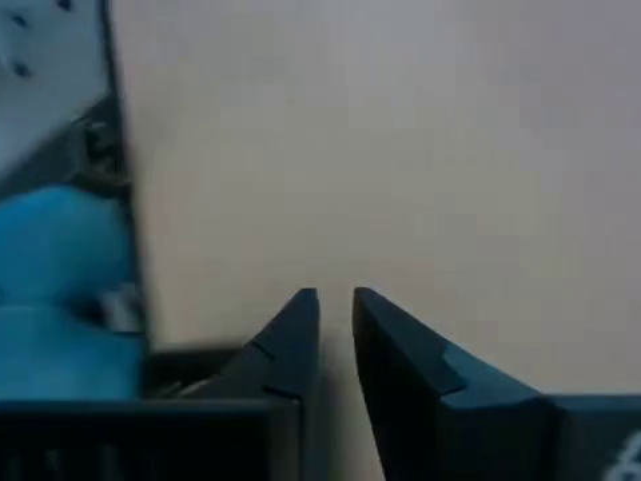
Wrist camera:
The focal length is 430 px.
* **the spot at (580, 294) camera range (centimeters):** 21.3
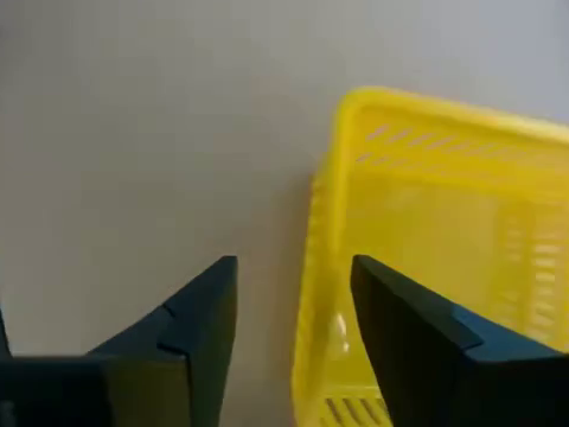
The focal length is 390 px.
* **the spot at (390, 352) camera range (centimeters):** 8.5
